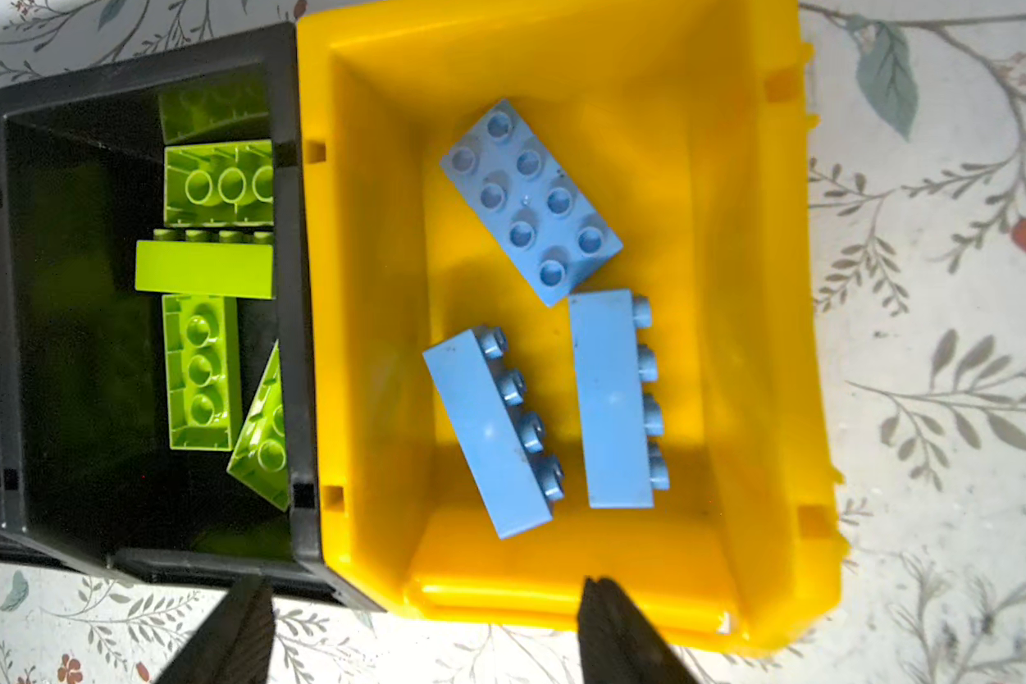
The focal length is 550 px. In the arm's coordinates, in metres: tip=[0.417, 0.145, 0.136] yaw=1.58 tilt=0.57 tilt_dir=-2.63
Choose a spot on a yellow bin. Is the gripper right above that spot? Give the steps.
Yellow bin: pixel (750, 223)
Going straight down, the gripper lands at: (515, 472)
Error right in the image ≈ 0.061 m
Error up in the image ≈ 0.067 m
Image right, in the arm's axes = (cos(yaw), sin(yaw)) = (cos(1.58), sin(1.58)) = (-0.009, 1.000)
Image up, in the arm's axes = (-sin(yaw), cos(yaw)) = (-1.000, -0.009)
Move = error right * image right + error up * image up = 0.061 * (-0.009, 1.000) + 0.067 * (-1.000, -0.009) = (-0.068, 0.060) m
Target = tip + move = (0.417, 0.145) + (-0.068, 0.060) = (0.349, 0.205) m
Distance to move = sqrt((-0.068)^2 + 0.060^2) = 0.091 m
Lined up (within 0.02 m)? 0.091 >= 0.02, so no
